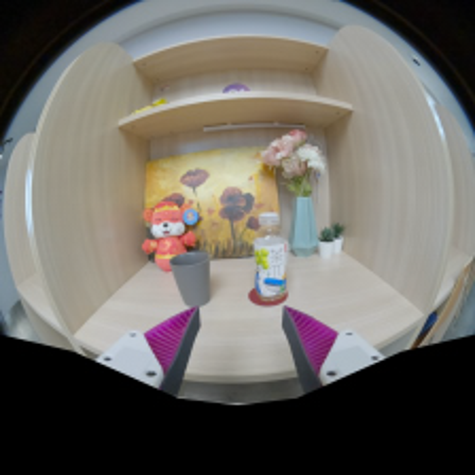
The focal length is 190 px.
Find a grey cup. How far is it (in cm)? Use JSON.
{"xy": [189, 270], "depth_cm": 34.1}
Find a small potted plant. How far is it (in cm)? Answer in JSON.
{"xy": [325, 247], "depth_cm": 56.7}
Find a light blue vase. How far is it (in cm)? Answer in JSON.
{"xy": [304, 240], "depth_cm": 57.6}
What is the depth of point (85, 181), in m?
0.319
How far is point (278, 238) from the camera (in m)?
0.350
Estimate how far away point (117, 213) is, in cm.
47.7
